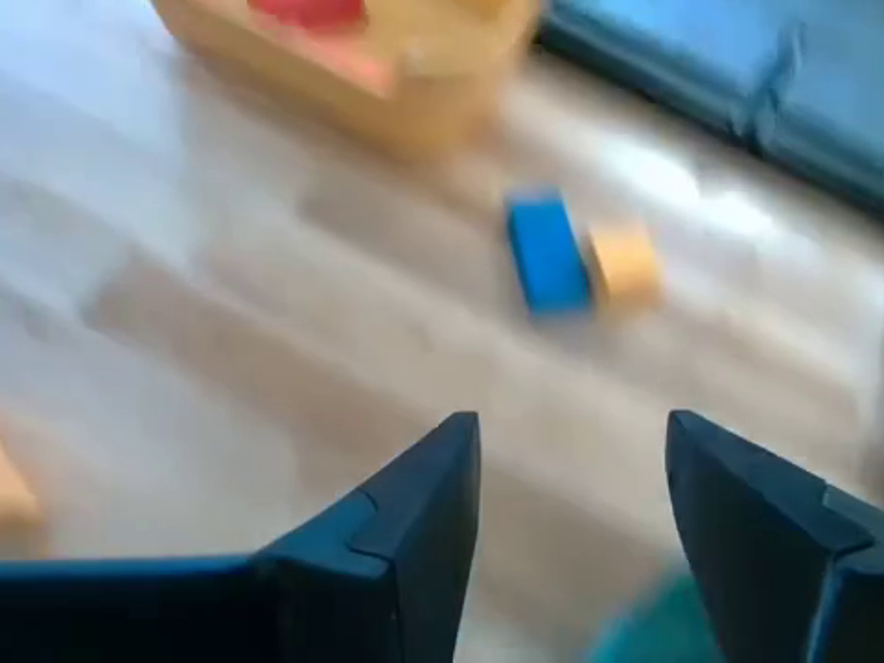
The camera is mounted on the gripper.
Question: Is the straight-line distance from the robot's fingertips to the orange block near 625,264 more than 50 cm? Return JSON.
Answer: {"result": false}

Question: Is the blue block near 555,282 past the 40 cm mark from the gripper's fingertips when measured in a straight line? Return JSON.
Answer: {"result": false}

